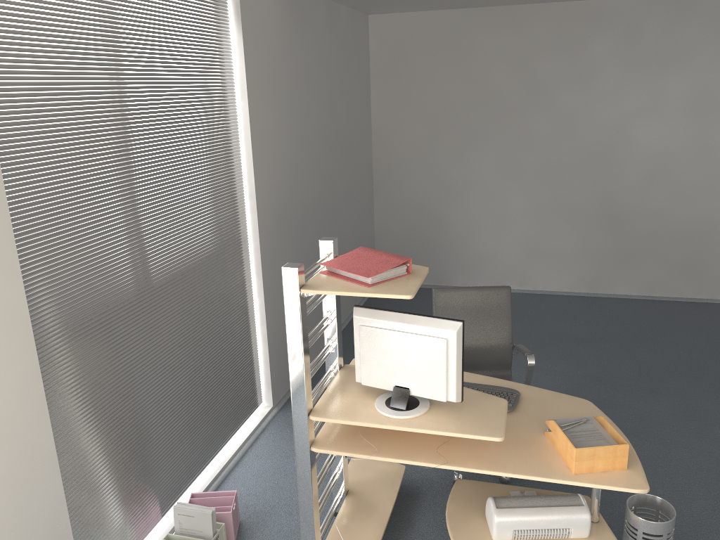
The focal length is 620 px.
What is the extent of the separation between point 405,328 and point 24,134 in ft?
5.51

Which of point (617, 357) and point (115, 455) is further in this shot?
point (617, 357)

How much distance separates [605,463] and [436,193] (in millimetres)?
4693

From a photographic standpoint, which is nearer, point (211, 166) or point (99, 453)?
point (99, 453)

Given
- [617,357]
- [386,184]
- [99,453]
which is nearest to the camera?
[99,453]

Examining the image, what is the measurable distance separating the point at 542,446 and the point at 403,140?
4691 millimetres

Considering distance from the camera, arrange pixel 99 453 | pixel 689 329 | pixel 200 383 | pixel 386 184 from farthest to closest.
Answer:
pixel 386 184 → pixel 689 329 → pixel 200 383 → pixel 99 453

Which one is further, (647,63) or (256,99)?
(647,63)

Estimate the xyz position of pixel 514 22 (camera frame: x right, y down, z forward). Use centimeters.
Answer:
(154, -248, 623)

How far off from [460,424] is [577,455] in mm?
473

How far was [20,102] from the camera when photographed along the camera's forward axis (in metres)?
2.30

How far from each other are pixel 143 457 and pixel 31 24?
6.67ft

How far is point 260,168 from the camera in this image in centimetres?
417

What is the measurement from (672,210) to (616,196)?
560mm

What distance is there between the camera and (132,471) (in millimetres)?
3058

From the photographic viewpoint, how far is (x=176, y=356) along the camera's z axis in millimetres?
3393

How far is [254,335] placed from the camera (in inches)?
171

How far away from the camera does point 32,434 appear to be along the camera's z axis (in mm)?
2338

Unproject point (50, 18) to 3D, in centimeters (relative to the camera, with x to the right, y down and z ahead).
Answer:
(-120, -98, 243)

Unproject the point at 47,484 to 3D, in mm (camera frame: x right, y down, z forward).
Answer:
(-1215, 835, 2423)

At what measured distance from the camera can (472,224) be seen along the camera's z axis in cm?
691

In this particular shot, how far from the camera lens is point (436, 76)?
6.57m

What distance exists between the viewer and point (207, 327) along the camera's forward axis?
372cm
